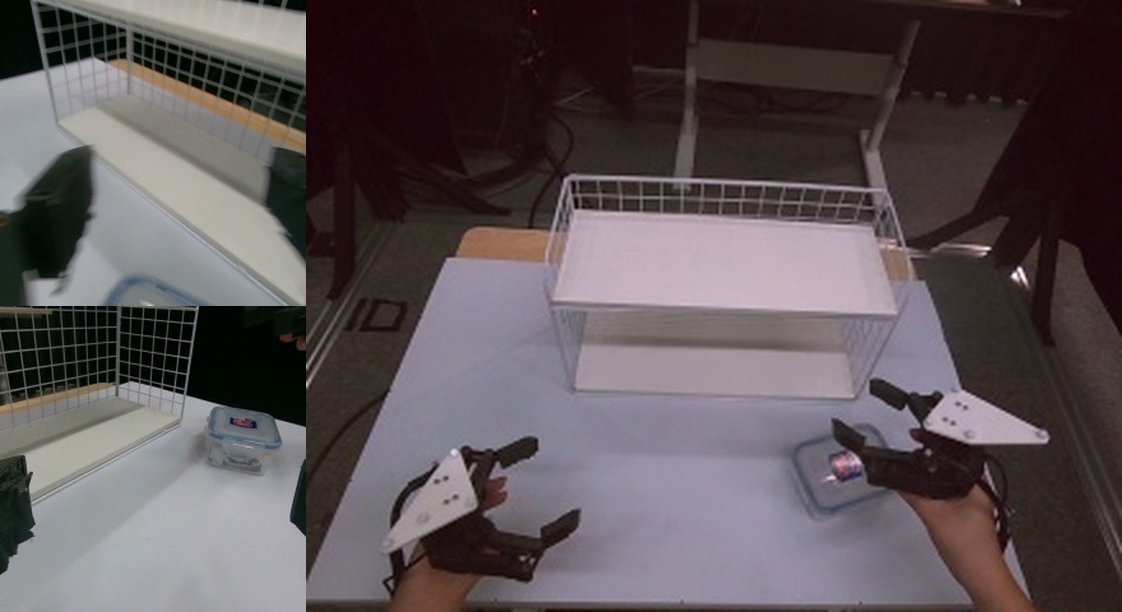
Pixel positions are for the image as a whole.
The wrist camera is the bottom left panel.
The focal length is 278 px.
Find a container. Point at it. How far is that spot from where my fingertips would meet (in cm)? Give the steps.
Where the fingertips would meet: at (158, 477), depth ≈ 11.4 cm
Container: at (240, 439), depth ≈ 34.8 cm
Forward = object depth - fingertip depth = 34.8 - 11.4 = 23.4 cm
Right of the fingertips ≈ 12.3 cm
Down from the fingertips ≈ -3.3 cm
Total distance = sqrt(forward^2 + right^2 + down^2) = sqrt(23.4^2 + 12.3^2 + (-3.3)^2) = 26.6 cm
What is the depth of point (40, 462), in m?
0.33
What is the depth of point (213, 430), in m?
0.36
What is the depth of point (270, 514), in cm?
29.7
